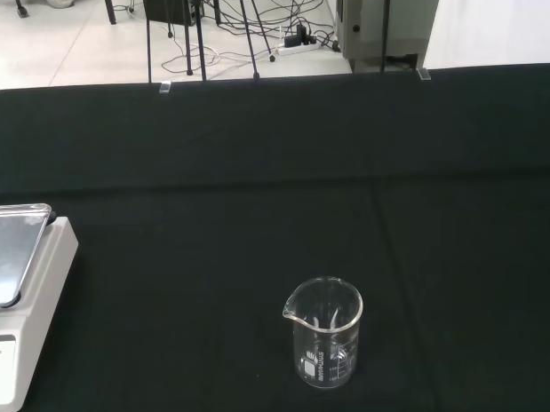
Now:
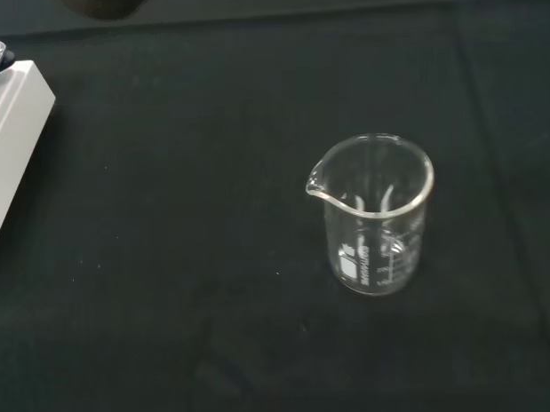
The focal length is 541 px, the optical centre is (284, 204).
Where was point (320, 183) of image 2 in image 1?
[291, 309]
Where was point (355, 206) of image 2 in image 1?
[314, 324]
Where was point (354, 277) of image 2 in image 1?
[313, 375]
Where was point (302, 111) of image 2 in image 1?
[269, 255]
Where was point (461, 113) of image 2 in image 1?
[380, 258]
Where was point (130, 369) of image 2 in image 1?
out of view
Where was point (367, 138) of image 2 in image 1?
[321, 279]
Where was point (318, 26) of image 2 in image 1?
[277, 191]
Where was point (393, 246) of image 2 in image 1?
[339, 352]
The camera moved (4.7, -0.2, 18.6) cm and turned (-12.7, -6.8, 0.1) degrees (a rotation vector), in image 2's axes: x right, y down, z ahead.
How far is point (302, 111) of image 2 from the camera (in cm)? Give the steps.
Match in image 1: (269, 255)
Lens distortion: small
Corrected for the turn = (269, 255) rotated by (12.7, 6.8, -0.1) degrees = (334, 134)
Parallax in x = 334 − 302 = 32 px
Pixels from centre = 334 − 284 = 50 px
Depth = (focal length × move right − pixels from centre × move ahead) ÷ parallax = (541 × 4.7 − 50 × 18.6) ÷ 32 = (2542.7 − 930) ÷ 32 = 1612.7 ÷ 32 = 50.4 cm
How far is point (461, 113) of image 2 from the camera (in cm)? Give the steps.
Match in image 1: (380, 258)
Lens distortion: small
Corrected for the turn = (380, 258) rotated by (12.7, 6.8, -0.1) degrees = (449, 137)
Parallax in y = 137 − 113 = 24 px
Pixels from centre = 137 − 204 = -67 px
Depth = (focal length × move down − pixels from centre × move ahead) ÷ parallax = (541 × (-0.2) − (-67) × 18.6) ÷ 24 = (-108.2 − (-1246.2)) ÷ 24 = 1138 ÷ 24 = 47.4 cm
